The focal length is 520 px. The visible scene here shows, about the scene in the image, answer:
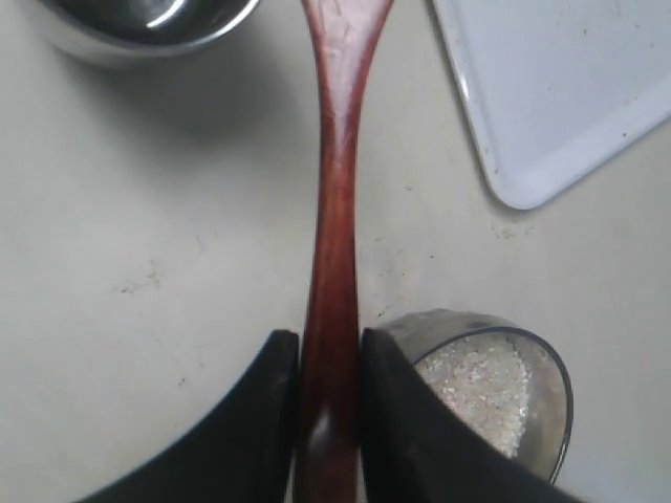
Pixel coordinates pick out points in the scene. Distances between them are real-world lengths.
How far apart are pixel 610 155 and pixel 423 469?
29.6cm

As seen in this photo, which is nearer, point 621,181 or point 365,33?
point 365,33

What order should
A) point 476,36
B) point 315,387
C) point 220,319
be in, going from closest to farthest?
point 315,387 → point 220,319 → point 476,36

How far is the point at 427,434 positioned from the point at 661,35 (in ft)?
1.09

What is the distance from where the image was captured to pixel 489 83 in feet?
0.87

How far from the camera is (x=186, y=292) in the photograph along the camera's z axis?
0.731 ft

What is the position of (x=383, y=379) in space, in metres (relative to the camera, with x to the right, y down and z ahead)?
(0.009, 0.027, 0.092)

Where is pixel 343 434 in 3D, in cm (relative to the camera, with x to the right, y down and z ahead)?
(0.2, 4.0, 10.2)

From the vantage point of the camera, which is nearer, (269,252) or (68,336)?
(68,336)

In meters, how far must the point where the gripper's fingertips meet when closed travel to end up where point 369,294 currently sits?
0.15

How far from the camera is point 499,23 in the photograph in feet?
0.85

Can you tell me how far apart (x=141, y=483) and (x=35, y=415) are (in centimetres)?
18.0

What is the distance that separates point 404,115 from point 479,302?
12.3 centimetres

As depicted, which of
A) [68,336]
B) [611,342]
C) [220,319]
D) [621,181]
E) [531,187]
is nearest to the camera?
[68,336]

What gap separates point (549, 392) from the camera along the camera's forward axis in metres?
0.27

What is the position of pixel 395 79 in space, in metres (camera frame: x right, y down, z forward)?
(0.029, -0.071, 0.243)

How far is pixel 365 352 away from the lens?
4.07 inches

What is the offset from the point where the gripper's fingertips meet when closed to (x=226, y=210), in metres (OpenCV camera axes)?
(-0.045, -0.041, 0.102)

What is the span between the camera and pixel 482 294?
0.30m

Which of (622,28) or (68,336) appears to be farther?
(622,28)

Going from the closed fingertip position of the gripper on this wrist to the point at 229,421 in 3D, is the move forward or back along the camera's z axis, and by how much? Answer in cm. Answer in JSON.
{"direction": "back", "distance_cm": 4.2}

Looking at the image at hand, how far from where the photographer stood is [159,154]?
0.671 feet

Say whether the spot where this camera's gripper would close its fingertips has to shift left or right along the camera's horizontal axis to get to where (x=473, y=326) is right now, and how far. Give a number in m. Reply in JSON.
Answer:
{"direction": "right", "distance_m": 0.059}

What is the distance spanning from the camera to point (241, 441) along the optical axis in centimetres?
7.2

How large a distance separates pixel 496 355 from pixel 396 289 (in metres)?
0.06

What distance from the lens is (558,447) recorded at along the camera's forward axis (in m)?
0.27

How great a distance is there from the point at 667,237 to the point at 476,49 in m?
0.22
